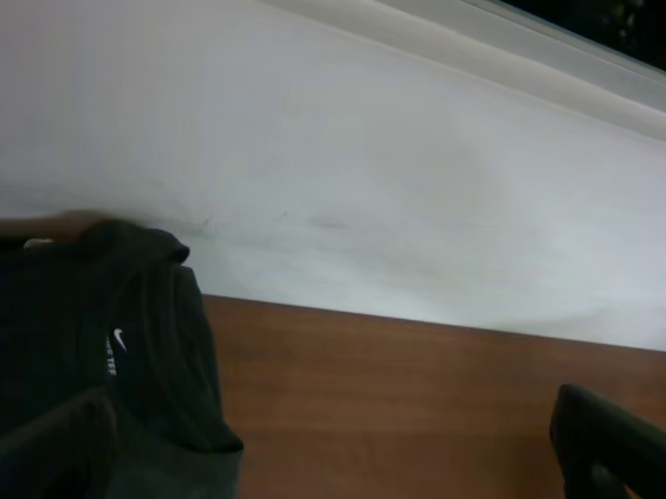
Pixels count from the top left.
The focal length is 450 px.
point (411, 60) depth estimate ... 12.0 inches
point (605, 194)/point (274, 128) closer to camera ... Point (274, 128)
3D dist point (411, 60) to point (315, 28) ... 2.7 inches
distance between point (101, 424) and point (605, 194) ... 18.4 inches
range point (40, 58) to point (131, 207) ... 5.7 inches
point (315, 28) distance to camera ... 11.1 inches
